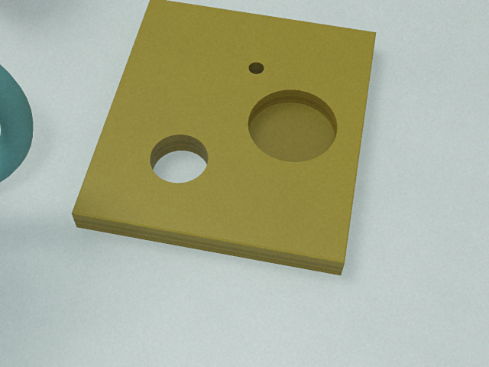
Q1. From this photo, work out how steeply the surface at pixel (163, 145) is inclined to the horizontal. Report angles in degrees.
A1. Around 90°

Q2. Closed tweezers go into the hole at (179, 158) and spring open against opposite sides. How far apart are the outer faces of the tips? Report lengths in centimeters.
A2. Around 2 cm

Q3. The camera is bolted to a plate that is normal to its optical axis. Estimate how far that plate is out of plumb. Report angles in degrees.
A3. Around 58°

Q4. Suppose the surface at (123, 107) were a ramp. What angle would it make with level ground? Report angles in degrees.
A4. Around 0°

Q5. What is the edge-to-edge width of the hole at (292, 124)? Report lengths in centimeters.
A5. Around 3 cm

